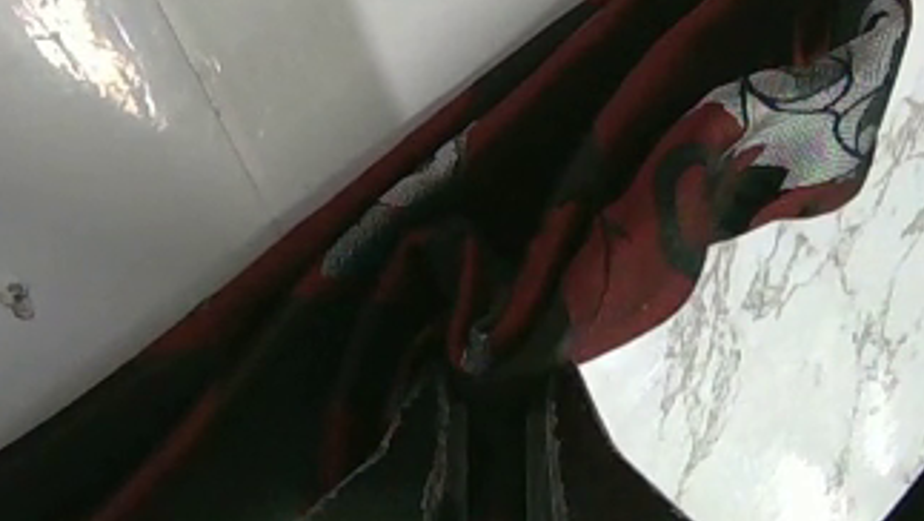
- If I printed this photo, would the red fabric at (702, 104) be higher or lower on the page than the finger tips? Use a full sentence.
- In the photo, the red fabric at (702, 104) appears higher than the finger tips.
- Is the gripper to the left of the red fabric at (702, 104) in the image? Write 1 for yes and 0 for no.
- 1
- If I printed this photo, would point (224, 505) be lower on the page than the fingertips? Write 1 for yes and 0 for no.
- 1.
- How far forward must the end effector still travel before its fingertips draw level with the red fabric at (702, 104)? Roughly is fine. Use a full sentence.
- The fingertips would draw level with the red fabric at (702, 104) after a forward move of 16 millimeters.
